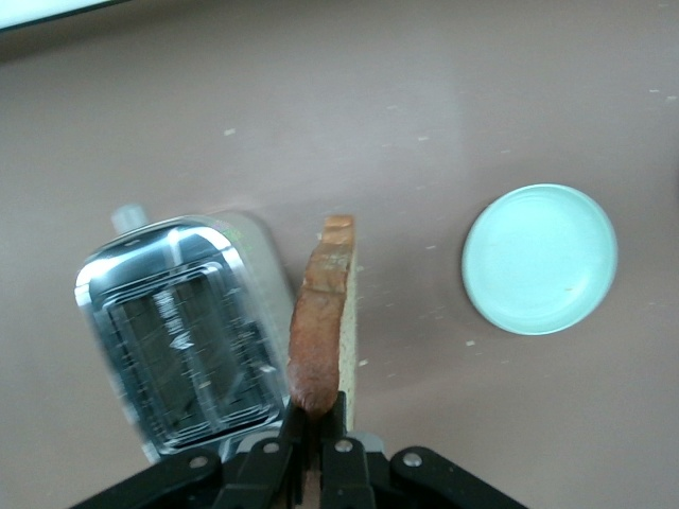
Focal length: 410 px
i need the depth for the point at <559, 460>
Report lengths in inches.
I'd estimate 23.5 in.

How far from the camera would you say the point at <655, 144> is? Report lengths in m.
Somewhere near 0.538 m.

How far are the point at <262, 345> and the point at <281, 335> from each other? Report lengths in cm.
approx 3.6 cm

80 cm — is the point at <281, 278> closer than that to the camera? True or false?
true

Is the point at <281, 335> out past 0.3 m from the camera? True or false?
true

